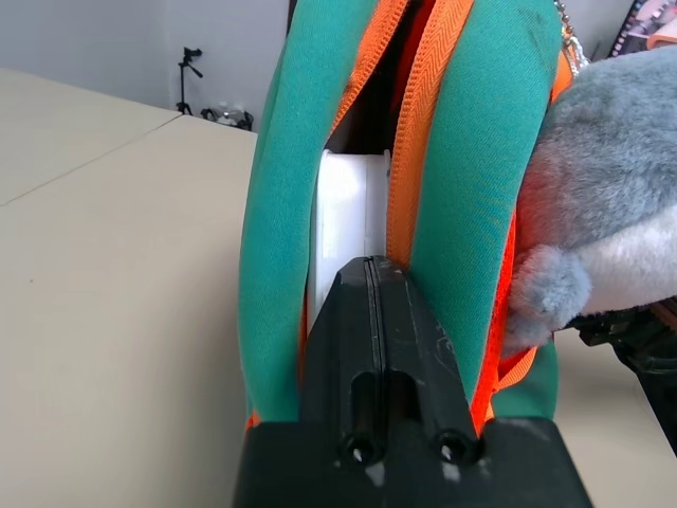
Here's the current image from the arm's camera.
Give the depth of the spot at <10, 457> relative to the camera.
(a) 203 mm
(b) 139 mm

(a)

how far between the spot at <152, 271> and the spot at <26, 485>
(a) 83 mm
(b) 173 mm

(b)

Let me know the depth of the spot at <600, 40>.
(a) 6541 mm
(b) 3313 mm
(c) 850 mm
(d) 1678 mm

(d)

distance from camera to the spot at <152, 271>?
(a) 99 mm
(b) 183 mm
(c) 339 mm
(d) 53 mm

(c)

Tell me how far it is between the spot at <10, 457> and the spot at <212, 23>.
(a) 7975 mm
(b) 1129 mm
(c) 4156 mm
(d) 2166 mm

(d)

Please report the distance between the lens and the spot at <26, 485>.
(a) 194 mm
(b) 406 mm

(a)

